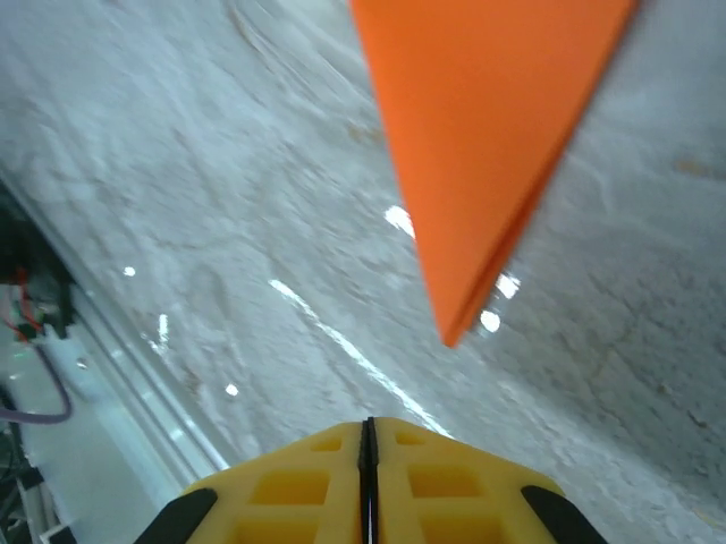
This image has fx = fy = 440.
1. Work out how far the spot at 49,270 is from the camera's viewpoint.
It's roughly 325 mm from the lens.
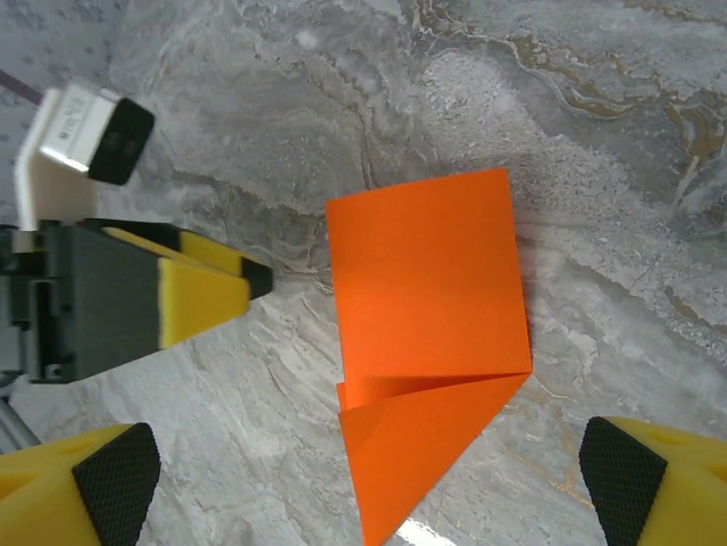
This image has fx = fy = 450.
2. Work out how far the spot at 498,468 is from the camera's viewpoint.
It's roughly 207 mm from the lens.
